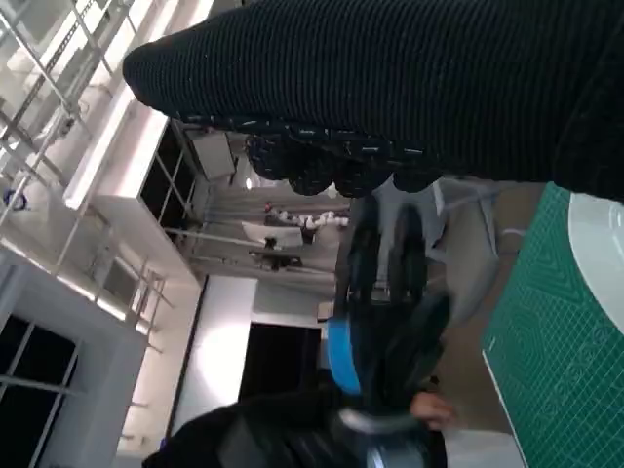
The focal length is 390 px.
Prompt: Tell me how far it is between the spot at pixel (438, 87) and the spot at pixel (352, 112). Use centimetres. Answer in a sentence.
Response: The vector from the spot at pixel (438, 87) to the spot at pixel (352, 112) has a length of 1.6 cm.

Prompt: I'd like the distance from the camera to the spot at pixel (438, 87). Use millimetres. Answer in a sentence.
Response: The range from the camera to the spot at pixel (438, 87) is 64 mm.

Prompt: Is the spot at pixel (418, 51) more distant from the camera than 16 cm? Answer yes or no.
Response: no

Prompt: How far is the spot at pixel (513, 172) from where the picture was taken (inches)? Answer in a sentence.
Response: Measured from the camera, the spot at pixel (513, 172) is 2.7 in away.

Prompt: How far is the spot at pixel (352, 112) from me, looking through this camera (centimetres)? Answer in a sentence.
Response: The camera sees the spot at pixel (352, 112) at a depth of 7.2 cm.

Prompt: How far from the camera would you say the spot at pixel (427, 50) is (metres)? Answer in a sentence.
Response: The camera is separated from the spot at pixel (427, 50) by 0.063 m.

